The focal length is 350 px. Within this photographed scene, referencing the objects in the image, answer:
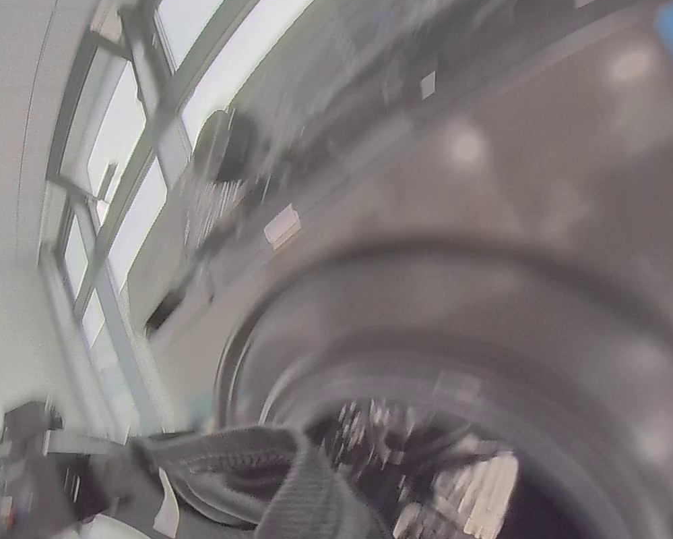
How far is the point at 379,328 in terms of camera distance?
18.9 centimetres

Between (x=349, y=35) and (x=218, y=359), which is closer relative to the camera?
(x=349, y=35)

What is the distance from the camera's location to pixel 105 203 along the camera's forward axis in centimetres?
228.2

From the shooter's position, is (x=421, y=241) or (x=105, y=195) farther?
(x=105, y=195)

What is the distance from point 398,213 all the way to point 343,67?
75 mm

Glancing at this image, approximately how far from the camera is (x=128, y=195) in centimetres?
203.1

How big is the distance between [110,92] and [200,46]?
1.104m

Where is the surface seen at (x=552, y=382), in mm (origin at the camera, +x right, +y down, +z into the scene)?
(95, 45, 131)

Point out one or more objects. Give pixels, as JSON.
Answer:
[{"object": "band", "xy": [309, 500]}]

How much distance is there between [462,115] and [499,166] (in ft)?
0.086

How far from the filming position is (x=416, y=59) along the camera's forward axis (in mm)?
144

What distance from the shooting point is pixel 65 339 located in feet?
10.004

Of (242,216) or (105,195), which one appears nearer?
(242,216)

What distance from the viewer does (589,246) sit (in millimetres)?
114

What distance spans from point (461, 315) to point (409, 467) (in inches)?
18.97

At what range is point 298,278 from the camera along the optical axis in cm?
21.3

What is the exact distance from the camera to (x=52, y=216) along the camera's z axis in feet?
9.870

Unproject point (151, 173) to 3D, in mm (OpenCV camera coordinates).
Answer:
(-999, -559, 1819)
